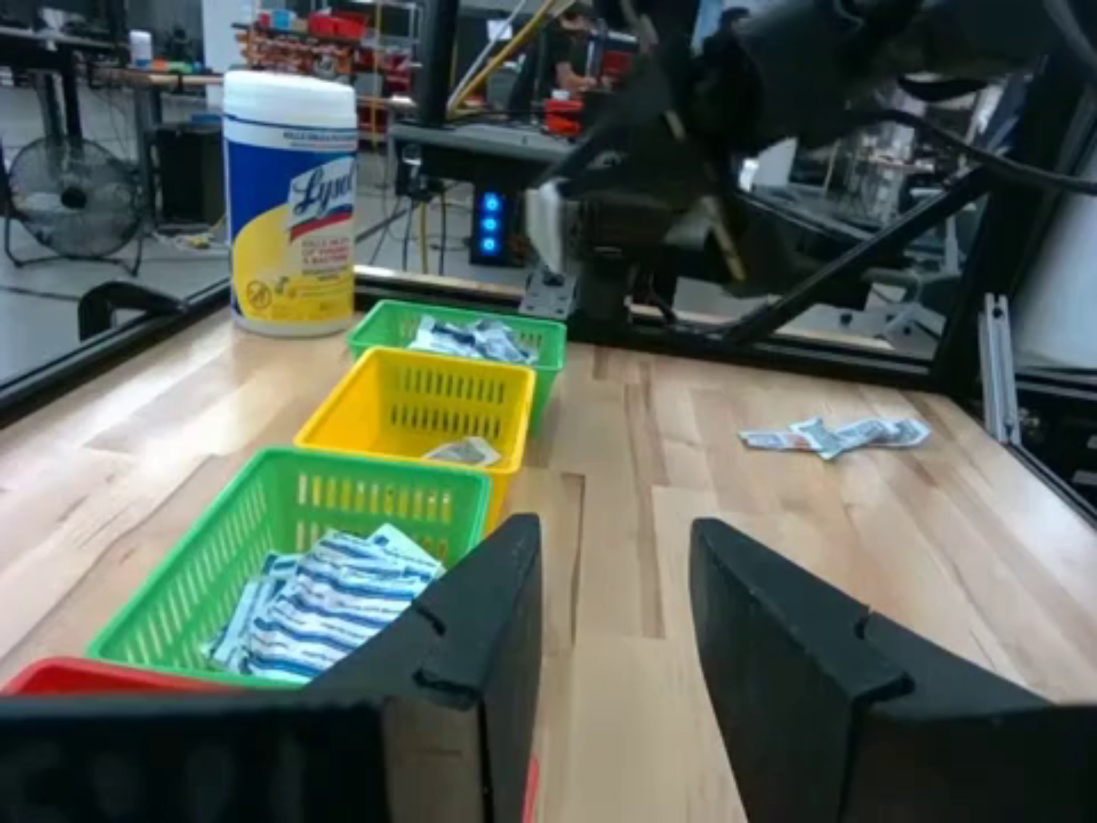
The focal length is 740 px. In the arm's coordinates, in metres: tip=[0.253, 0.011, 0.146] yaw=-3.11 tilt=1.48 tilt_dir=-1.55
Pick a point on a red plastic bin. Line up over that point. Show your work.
Red plastic bin: at (58, 675)
Going straight down, the gripper lands: below the image
Gap right in the image ≈ -0.150 m
Gap up in the image ≈ 0.079 m
Image right, in the arm's axes = (cos(yaw), sin(yaw)) = (cos(-3.11), sin(-3.11)) = (-1.000, -0.032)
Image up, in the arm's axes = (-sin(yaw), cos(yaw)) = (0.032, -1.000)
Move = gap right × image right + gap up × image up = -0.150 × (-1.000, -0.032) + 0.079 × (0.032, -1.000) = (0.153, -0.074) m
New position = tip + move = (0.253, 0.011) + (0.153, -0.074) = (0.406, -0.063) m
Distance to move = √(0.153² + (-0.074)²) = 0.170 m
Lined up before the move (within 0.02 m)? 0.170 ≥ 0.02, so no
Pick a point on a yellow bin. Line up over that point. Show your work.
Yellow bin: at (414, 401)
Going straight down, the gripper lands: below the image
Gap right in the image ≈ -0.091 m
Gap up in the image ≈ 0.375 m
Image right, in the arm's axes = (cos(yaw), sin(yaw)) = (cos(-3.11), sin(-3.11)) = (-1.000, -0.032)
Image up, in the arm's axes = (-sin(yaw), cos(yaw)) = (0.032, -1.000)
Move = gap right × image right + gap up × image up = -0.091 × (-1.000, -0.032) + 0.375 × (0.032, -1.000) = (0.103, -0.372) m
New position = tip + move = (0.253, 0.011) + (0.103, -0.372) = (0.356, -0.361) m
Distance to move = √(0.103² + (-0.372)²) = 0.386 m
Lined up before the move (within 0.02 m)? 0.386 ≥ 0.02, so no
